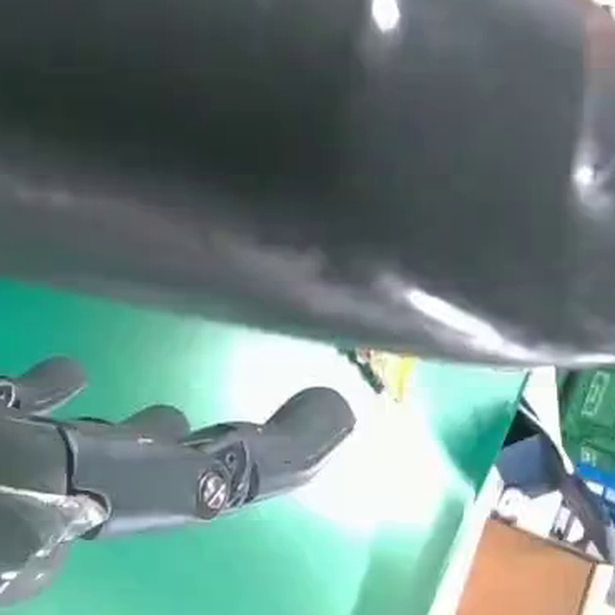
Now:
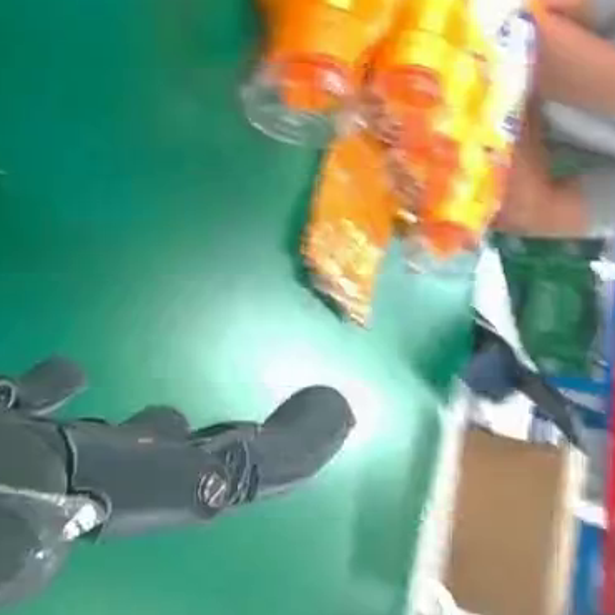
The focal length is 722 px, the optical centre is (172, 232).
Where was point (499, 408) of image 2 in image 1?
[528, 502]
